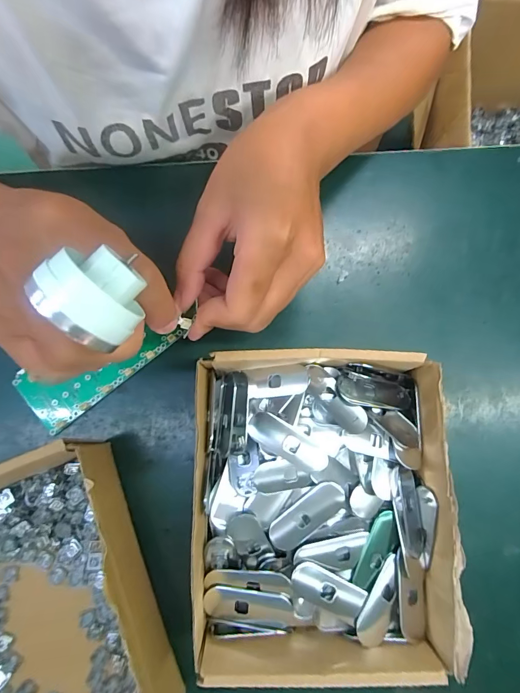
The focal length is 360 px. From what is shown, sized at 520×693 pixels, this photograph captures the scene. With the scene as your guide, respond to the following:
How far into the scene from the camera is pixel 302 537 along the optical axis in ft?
0.675

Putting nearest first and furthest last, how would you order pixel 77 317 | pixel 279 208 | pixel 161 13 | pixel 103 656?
pixel 77 317
pixel 279 208
pixel 161 13
pixel 103 656

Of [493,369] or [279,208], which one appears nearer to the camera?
[279,208]

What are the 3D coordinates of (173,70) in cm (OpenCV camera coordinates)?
(-5.0, -16.0, 20.9)

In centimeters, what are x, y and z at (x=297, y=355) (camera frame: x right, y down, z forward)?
(2.2, 0.5, 20.6)

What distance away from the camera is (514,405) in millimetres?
253

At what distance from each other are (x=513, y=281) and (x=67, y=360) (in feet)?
0.992

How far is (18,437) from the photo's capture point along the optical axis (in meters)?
0.253

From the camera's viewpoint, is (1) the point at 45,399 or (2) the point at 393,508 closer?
(2) the point at 393,508

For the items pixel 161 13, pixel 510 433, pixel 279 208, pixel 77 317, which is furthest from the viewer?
pixel 510 433

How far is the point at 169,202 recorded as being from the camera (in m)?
0.312

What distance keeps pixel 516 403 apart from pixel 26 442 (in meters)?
0.345

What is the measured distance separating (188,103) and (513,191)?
10.10 inches

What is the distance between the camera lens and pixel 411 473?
0.217 m

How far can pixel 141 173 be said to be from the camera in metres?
0.300

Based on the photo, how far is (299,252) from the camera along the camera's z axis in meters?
0.174

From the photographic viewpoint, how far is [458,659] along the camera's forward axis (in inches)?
6.87

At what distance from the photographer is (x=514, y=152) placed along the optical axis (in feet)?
0.940

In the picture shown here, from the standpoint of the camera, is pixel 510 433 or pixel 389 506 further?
pixel 510 433

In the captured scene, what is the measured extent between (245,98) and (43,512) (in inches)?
11.85

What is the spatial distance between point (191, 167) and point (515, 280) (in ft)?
0.905

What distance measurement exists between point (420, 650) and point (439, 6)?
1.354ft

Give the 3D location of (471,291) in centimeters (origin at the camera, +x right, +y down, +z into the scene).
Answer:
(16.2, -4.2, 27.0)
